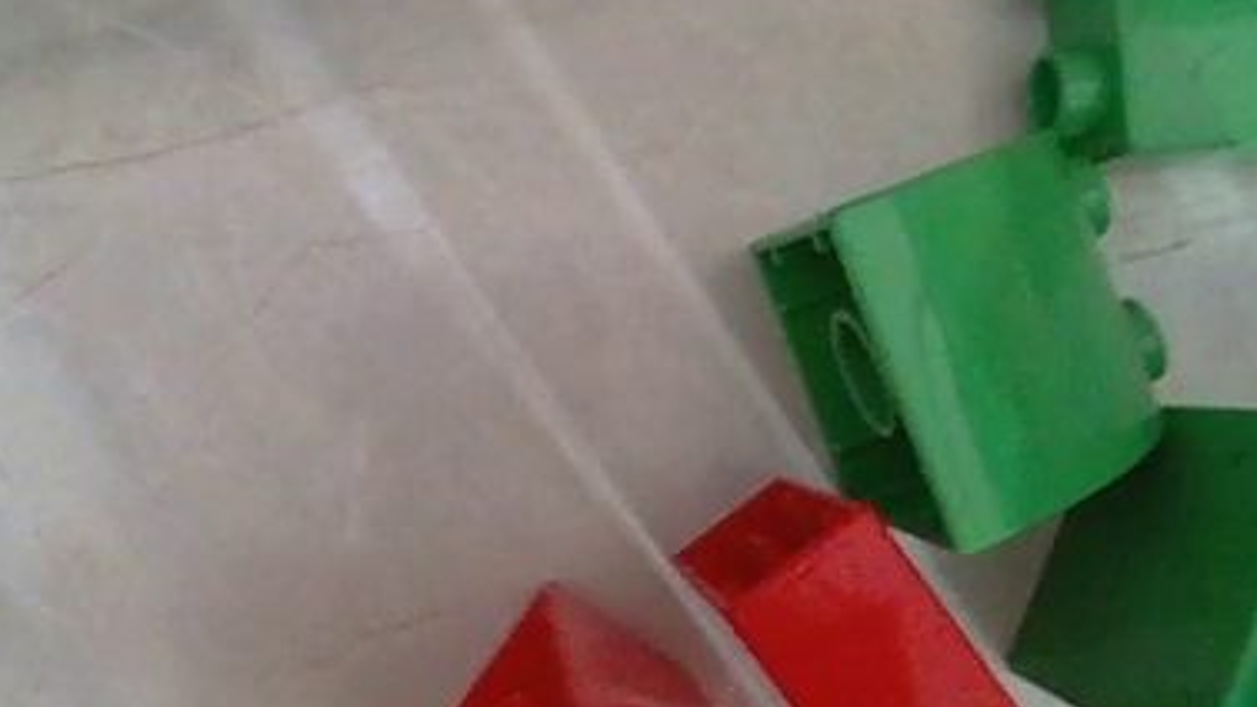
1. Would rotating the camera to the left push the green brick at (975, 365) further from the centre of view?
Yes.
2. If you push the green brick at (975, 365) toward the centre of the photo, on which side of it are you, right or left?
Right.
